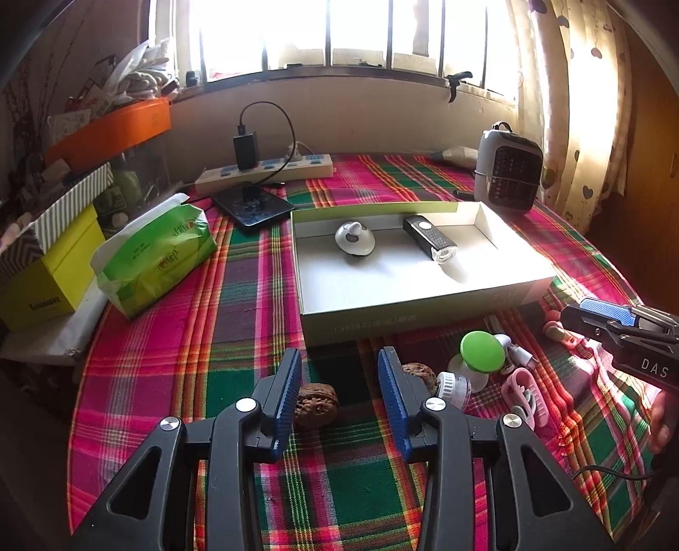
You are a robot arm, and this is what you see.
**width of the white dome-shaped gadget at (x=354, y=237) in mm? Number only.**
40

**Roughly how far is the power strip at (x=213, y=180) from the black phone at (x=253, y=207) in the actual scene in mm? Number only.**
148

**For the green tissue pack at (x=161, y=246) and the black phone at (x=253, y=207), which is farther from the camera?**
black phone

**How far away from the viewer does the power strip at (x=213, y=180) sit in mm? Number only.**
396

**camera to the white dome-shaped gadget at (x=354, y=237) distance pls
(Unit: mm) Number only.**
252

